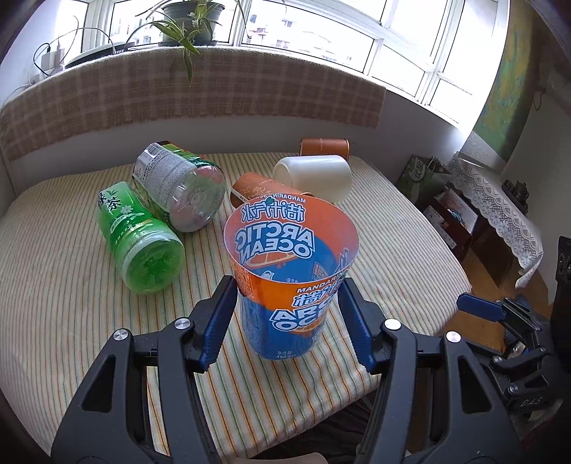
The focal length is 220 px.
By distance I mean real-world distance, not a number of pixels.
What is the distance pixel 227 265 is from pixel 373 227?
232mm

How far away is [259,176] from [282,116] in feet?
0.801

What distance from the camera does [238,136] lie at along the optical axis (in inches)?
16.60

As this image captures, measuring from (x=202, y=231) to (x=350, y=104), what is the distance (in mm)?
449

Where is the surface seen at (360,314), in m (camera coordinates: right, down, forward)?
(0.032, 0.038, 0.085)

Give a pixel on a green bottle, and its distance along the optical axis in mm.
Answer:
(141,238), 149 mm

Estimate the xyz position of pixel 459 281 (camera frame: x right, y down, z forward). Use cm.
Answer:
(30.9, 9.8, 29.3)

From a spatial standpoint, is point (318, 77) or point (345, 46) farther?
point (345, 46)

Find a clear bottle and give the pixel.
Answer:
(182, 189)

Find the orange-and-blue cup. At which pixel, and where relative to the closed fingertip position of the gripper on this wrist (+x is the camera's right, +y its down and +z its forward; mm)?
(285, 271), offset (0, -5, 13)

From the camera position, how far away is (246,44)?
2.770 ft

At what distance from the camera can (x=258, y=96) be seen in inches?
14.70

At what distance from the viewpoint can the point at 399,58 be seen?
1173mm

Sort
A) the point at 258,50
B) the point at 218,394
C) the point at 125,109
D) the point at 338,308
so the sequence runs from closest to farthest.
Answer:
the point at 218,394 < the point at 338,308 < the point at 125,109 < the point at 258,50

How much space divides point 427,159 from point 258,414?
1013 mm

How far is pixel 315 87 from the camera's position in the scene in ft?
1.316

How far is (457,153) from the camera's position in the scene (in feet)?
2.413

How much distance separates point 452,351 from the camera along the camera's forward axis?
0.052 m

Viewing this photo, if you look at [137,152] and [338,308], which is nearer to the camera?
[338,308]

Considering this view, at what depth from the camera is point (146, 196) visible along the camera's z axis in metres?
0.210
